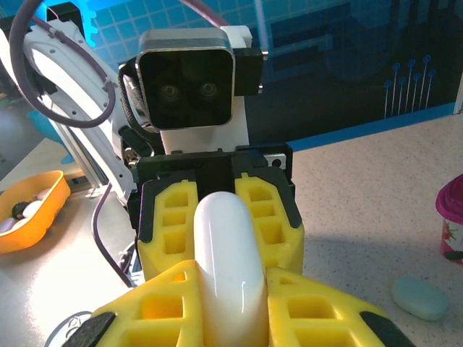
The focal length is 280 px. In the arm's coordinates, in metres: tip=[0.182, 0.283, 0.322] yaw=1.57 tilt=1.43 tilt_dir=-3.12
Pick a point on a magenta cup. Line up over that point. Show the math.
Magenta cup: at (449, 202)
Where the gripper would land: (236, 281)
Offset right in the image: about 0.239 m
Offset up in the image: about 0.220 m
Image right, in the arm's axes = (cos(yaw), sin(yaw)) = (cos(1.57), sin(1.57)) = (0.001, 1.000)
Image up, in the arm's axes = (-sin(yaw), cos(yaw)) = (-1.000, 0.001)
Move = offset right * image right + offset up * image up = 0.239 * (0.001, 1.000) + 0.220 * (-1.000, 0.001) = (-0.220, 0.239) m
Target = tip + move = (0.182, 0.283) + (-0.220, 0.239) = (-0.038, 0.522) m
Distance to move = sqrt((-0.220)^2 + 0.239^2) = 0.325 m
Lined up before moving (within 0.02 m)? 0.325 >= 0.02, so no
